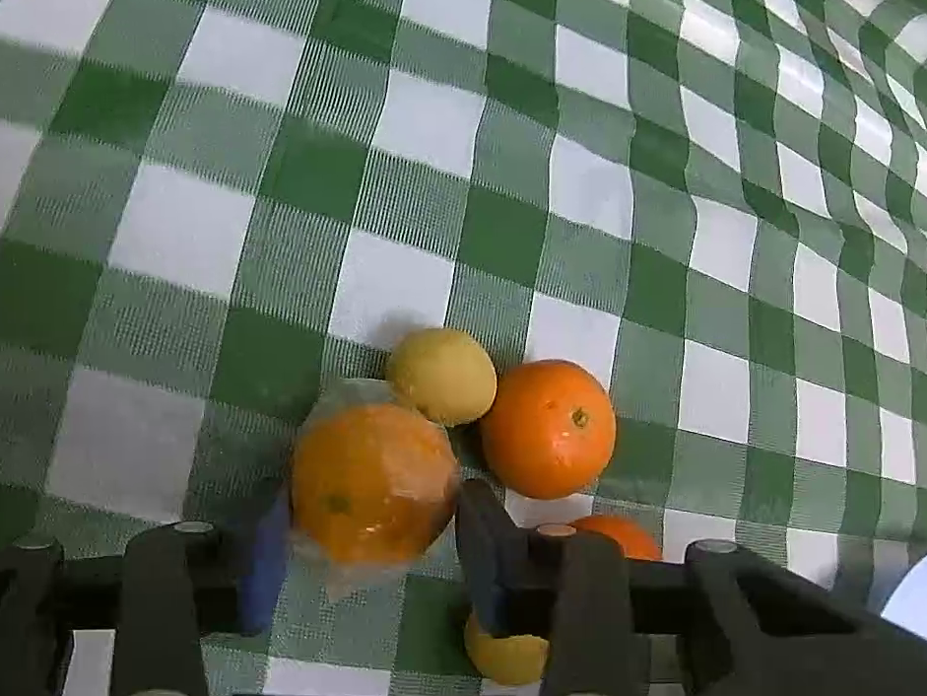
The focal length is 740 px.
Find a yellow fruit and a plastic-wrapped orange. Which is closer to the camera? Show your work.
Yellow fruit: pixel (438, 370), depth ≈ 18.5 cm
Plastic-wrapped orange: pixel (373, 477), depth ≈ 13.6 cm
Depths: 13.6 < 18.5
Answer: plastic-wrapped orange
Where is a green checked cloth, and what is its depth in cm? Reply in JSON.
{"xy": [723, 36], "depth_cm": 29.7}
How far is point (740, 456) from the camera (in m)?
0.234
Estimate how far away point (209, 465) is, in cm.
17.2
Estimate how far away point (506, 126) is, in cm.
23.6
